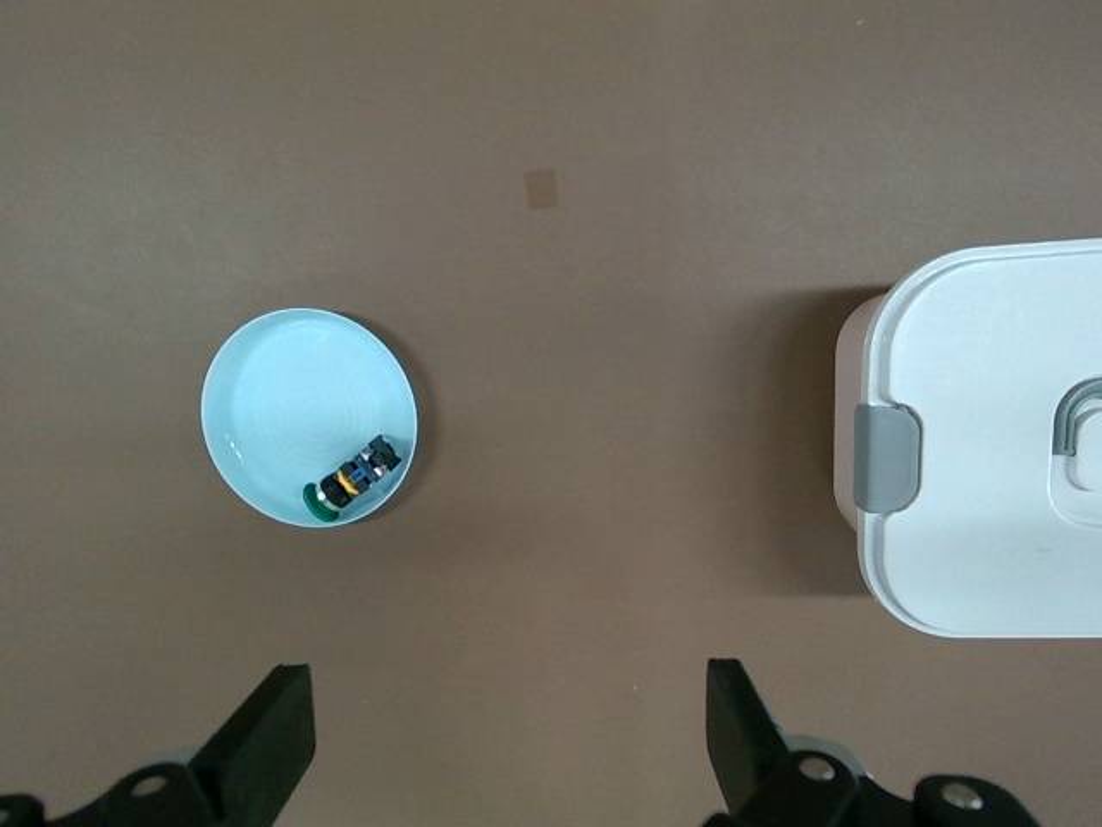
Planning a pinch grasp: is the plate located at 300,388 narrower than the 40 cm finger gap?
Yes.
What's the distance from my viewpoint to the plate located at 300,388? [centimetres]
Approximately 56.5 cm.
